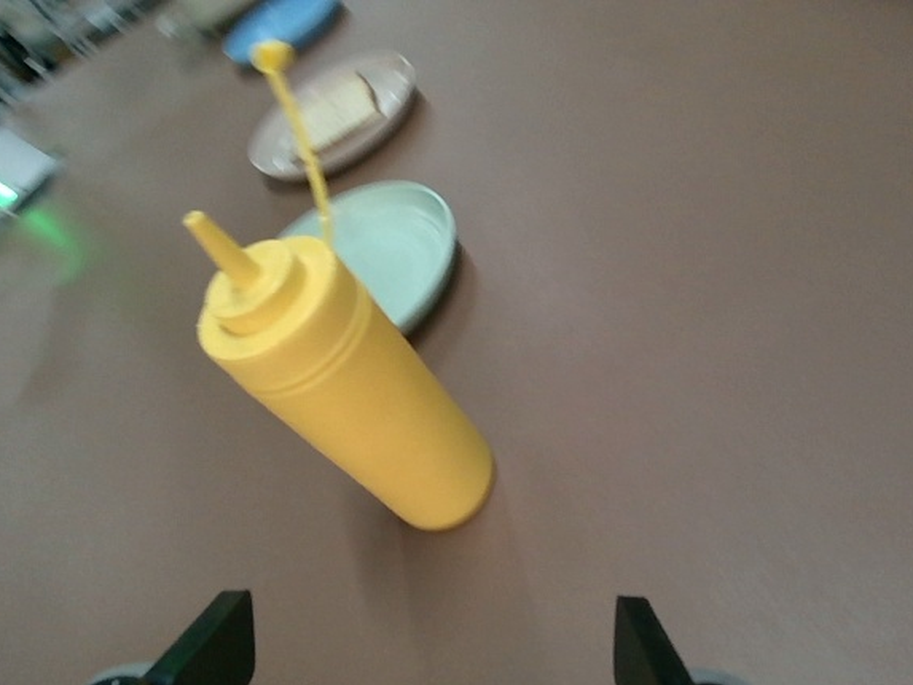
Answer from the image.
Is the yellow bottle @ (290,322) less than 21 cm from where the fingers end? Write 1 for yes and 0 for no.
Answer:
1
How far off is the mint-green plate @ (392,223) from the hand's fingertips? Report lengths in centimeters. Tell me briefly.
Answer:
About 40.1 cm.
